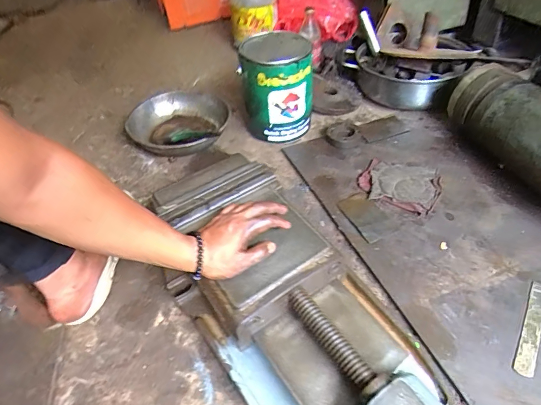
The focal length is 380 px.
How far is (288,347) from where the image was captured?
0.505 metres

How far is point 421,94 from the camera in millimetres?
962

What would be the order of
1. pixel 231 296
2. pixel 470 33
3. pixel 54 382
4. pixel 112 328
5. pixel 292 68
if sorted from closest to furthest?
pixel 231 296 < pixel 54 382 < pixel 112 328 < pixel 292 68 < pixel 470 33

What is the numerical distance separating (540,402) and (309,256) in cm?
36.6

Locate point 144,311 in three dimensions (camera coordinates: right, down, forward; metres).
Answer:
(-0.215, 0.187, 0.662)

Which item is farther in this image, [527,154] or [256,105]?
[256,105]

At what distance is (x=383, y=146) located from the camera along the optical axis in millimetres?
917

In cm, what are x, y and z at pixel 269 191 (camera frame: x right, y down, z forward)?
(-0.1, -1.8, 64.2)

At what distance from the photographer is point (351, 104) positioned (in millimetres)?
1048

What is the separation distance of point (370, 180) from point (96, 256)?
0.548 metres

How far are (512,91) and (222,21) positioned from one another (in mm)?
1247

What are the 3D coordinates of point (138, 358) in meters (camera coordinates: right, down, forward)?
(-0.204, 0.243, 0.602)

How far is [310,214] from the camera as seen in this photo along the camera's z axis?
788mm

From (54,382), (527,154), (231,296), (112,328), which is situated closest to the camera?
(231,296)

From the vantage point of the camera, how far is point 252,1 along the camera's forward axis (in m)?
1.361

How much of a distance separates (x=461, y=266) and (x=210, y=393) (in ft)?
1.517

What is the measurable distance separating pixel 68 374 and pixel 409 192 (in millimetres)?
686

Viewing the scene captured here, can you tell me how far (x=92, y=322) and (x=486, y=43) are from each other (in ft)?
4.105

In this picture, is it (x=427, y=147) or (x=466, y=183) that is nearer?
(x=466, y=183)

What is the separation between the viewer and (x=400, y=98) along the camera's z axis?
1013 millimetres

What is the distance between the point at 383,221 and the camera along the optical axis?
738 millimetres

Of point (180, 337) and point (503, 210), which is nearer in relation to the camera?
point (180, 337)

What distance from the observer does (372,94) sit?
107.4 cm
